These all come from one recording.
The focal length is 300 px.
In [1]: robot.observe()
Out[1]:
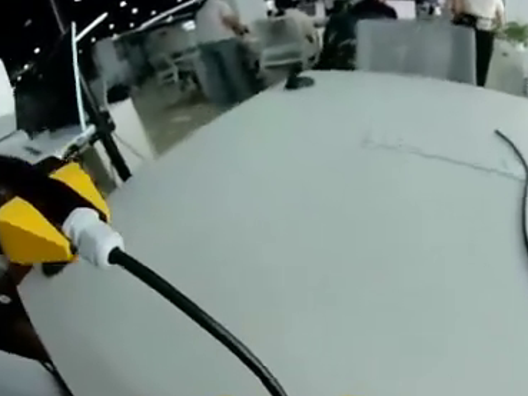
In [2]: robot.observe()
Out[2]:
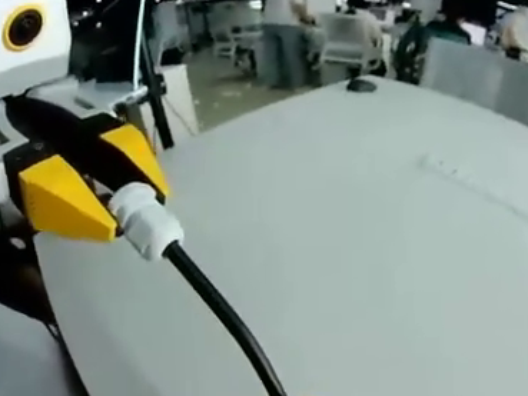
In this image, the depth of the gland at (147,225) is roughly 10 cm.
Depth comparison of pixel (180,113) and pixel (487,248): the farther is pixel (180,113).
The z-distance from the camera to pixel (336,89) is 92 cm.
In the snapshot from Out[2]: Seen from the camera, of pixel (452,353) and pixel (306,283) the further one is pixel (306,283).
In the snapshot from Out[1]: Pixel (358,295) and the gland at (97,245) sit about 24 cm from each other.
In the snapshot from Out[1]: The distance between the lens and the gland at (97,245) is 11 cm.
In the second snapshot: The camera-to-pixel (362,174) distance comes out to 46 cm.
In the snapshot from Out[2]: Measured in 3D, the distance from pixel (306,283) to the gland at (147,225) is 23 cm.
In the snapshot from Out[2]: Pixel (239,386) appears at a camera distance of 21 cm.
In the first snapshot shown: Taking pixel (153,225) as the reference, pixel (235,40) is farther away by 259 cm.
